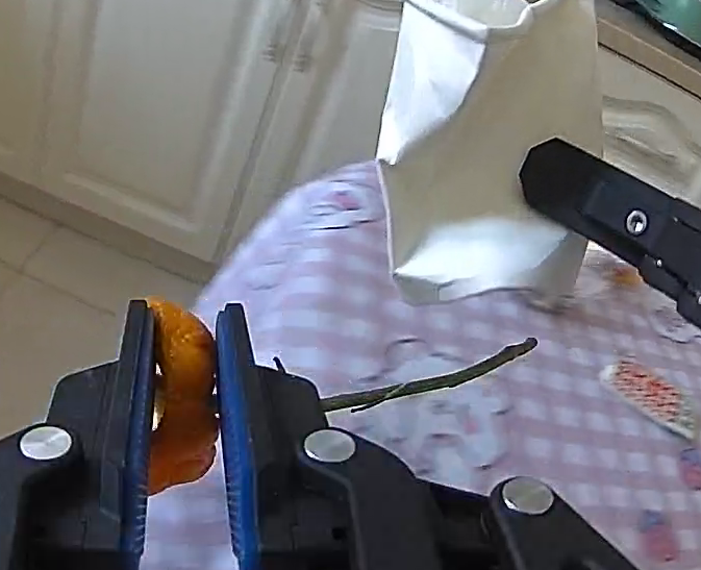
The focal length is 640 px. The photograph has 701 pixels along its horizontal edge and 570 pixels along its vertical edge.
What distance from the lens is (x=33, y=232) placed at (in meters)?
1.17

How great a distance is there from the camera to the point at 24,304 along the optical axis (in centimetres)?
104.4

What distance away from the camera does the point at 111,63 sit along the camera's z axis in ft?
3.19

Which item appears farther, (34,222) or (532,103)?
(34,222)

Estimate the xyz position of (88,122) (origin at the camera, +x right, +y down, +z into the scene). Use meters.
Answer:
(-0.463, -0.285, 1.050)

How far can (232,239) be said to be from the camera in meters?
1.17

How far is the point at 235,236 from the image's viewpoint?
116.6cm

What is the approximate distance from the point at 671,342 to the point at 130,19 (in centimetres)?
89.5

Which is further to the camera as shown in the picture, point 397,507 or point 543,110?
point 543,110

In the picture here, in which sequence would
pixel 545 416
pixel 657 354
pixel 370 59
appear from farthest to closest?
pixel 370 59, pixel 657 354, pixel 545 416

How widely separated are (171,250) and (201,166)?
0.21m

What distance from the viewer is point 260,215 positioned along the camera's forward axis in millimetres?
1127

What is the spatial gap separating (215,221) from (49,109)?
1.211ft

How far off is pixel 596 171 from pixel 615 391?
0.24 meters

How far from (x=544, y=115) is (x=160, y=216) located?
108.2cm

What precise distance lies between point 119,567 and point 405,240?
0.11m

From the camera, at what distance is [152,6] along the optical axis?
0.90m

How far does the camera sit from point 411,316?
1.080 feet

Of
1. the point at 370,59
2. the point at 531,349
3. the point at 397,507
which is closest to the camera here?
the point at 397,507

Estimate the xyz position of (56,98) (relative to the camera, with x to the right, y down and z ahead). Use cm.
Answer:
(-51.8, -32.7, 102.6)

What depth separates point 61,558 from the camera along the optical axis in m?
0.06

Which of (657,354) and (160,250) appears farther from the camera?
(160,250)

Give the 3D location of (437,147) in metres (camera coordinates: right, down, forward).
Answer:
(0.022, -0.032, 0.153)
